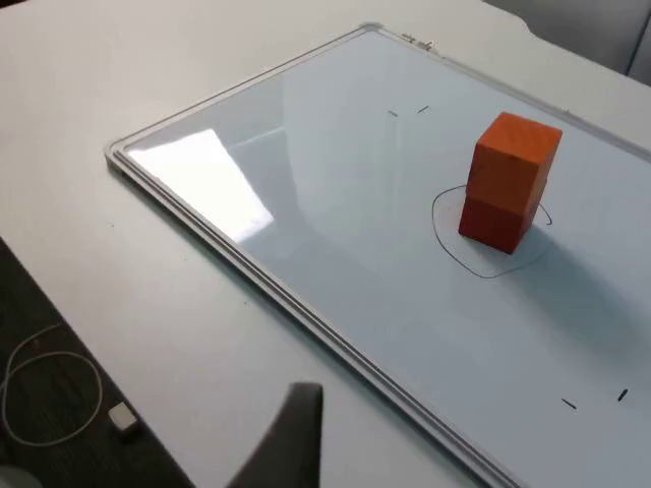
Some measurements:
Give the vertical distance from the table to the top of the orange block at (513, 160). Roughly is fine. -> Its top is 11 cm up.
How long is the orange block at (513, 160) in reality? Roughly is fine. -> I make the orange block at (513, 160) about 11 cm.
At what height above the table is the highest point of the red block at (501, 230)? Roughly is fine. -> Its top is 5 cm up.
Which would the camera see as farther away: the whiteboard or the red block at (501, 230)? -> It would be the whiteboard.
